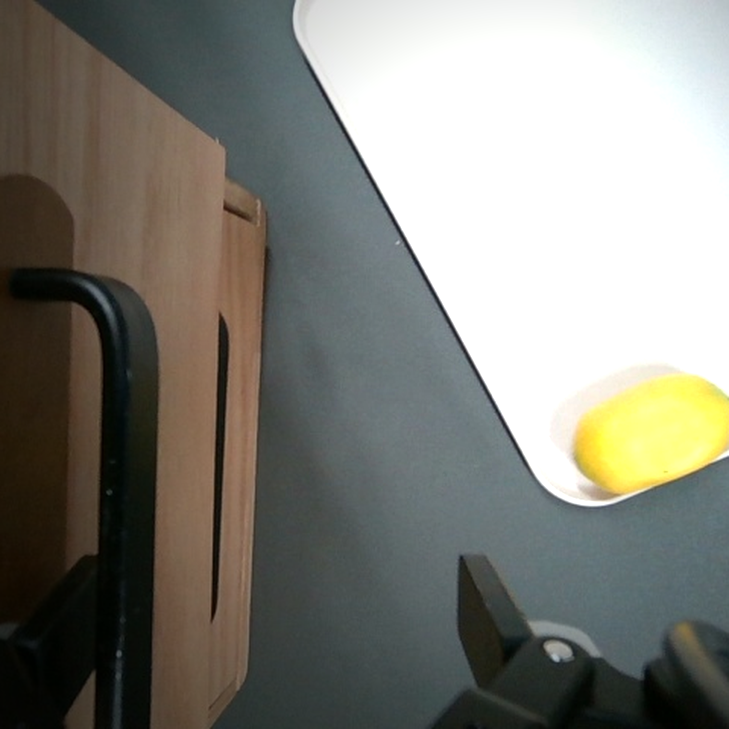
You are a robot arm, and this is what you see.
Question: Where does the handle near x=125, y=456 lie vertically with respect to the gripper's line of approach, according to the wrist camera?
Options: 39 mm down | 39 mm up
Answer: 39 mm up

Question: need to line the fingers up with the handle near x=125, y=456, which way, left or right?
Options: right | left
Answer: left

